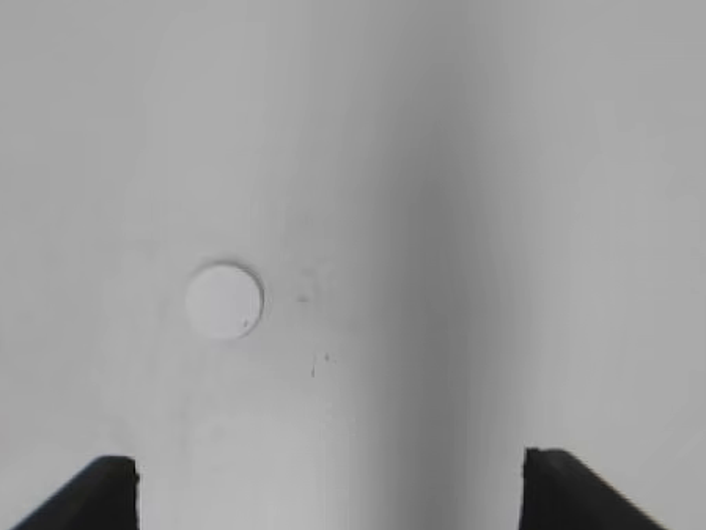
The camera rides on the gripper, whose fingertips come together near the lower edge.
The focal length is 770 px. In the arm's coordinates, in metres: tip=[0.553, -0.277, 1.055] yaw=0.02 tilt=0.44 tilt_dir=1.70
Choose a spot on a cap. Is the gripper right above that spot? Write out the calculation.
Cap: pixel (222, 301)
Spot straight below the gripper: (351, 402)
Offset right in the image: about -0.064 m
Offset up in the image: about 0.052 m
Image right, in the arm's axes = (cos(yaw), sin(yaw)) = (cos(0.02), sin(0.02)) = (1.000, 0.020)
Image up, in the arm's axes = (-sin(yaw), cos(yaw)) = (-0.020, 1.000)
Move = offset right * image right + offset up * image up = -0.064 * (1.000, 0.020) + 0.052 * (-0.020, 1.000) = (-0.065, 0.051) m
Goal = tip + move = (0.553, -0.277) + (-0.065, 0.051) = (0.488, -0.226) m
Length of the move = sqrt((-0.065)^2 + 0.051^2) = 0.083 m
Lined up (within 0.02 m)? 0.083 >= 0.02, so no
